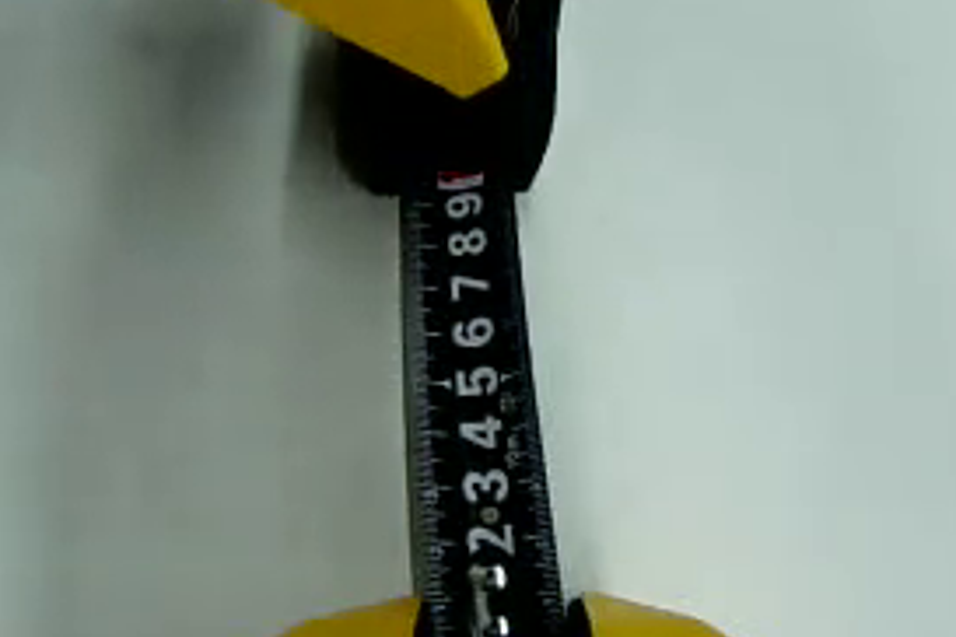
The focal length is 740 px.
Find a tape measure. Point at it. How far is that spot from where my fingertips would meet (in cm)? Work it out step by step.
Where the fingertips would meet: pixel (536, 590), depth ≈ 12.5 cm
Tape measure: pixel (488, 575), depth ≈ 11.3 cm
Forward = object depth − fingertip depth = 11.3 − 12.5 = -1.2 cm
Right of the fingertips ≈ -0.8 cm
Down from the fingertips ≈ -0.9 cm
Total distance = √(forward² + right² + down²) = √((-1.2)² + (-0.8)² + (-0.9)²) = 1.7 cm
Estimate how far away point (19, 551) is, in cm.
12.3
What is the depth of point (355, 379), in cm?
14.3
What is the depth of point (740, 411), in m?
0.141
